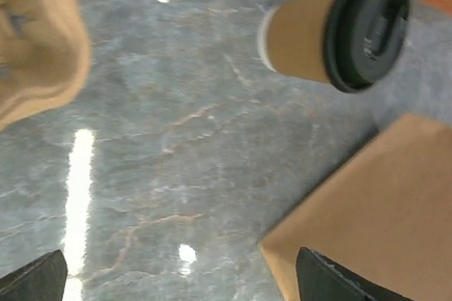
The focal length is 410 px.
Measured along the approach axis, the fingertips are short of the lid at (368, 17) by 0.214 metres.
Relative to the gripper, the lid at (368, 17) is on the right.
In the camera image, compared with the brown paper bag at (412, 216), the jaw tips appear lower.
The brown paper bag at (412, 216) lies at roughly 0.401 metres from the camera.
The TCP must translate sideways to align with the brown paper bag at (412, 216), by 0.229 metres right.
